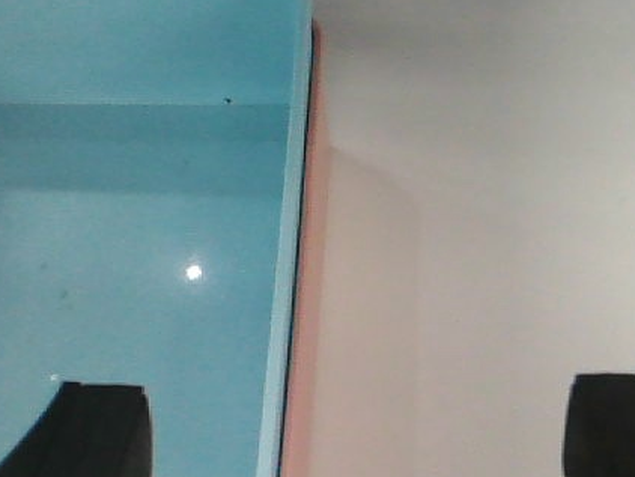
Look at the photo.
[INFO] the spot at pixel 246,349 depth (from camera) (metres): 0.352
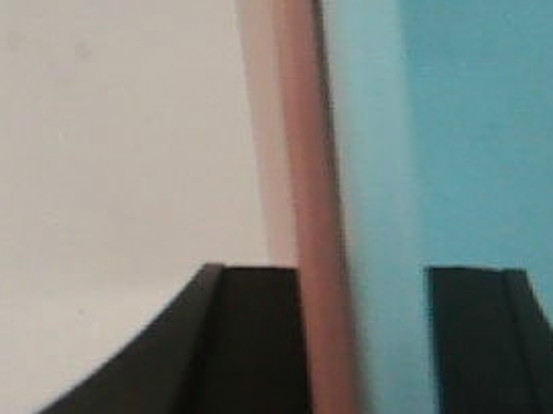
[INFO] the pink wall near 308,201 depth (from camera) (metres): 0.091
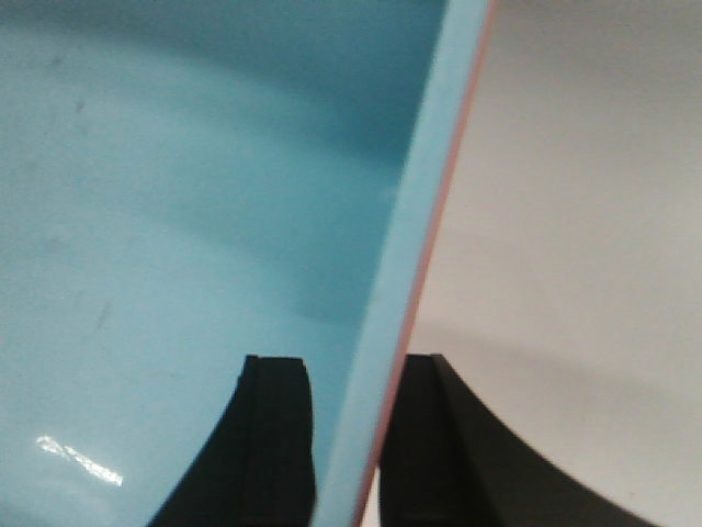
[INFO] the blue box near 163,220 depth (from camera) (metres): 0.182
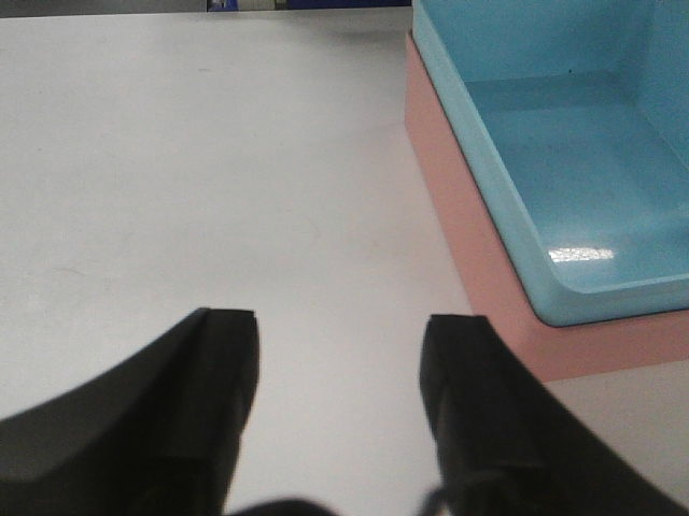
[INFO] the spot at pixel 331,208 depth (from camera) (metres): 0.489
